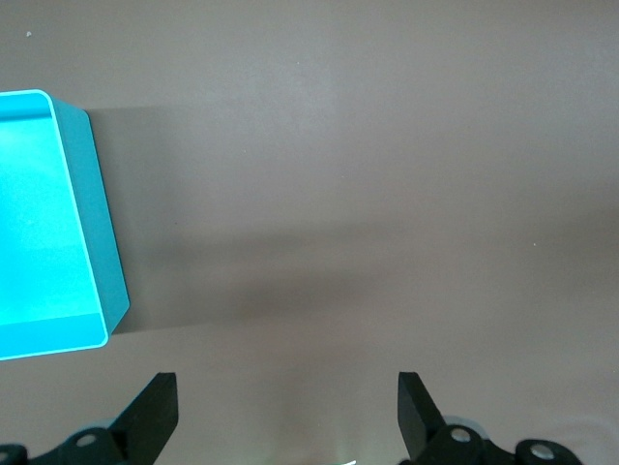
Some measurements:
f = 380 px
In terms of distance to the camera, between point column 168, row 159 and point column 530, row 424 the larger belongs to point column 530, row 424.
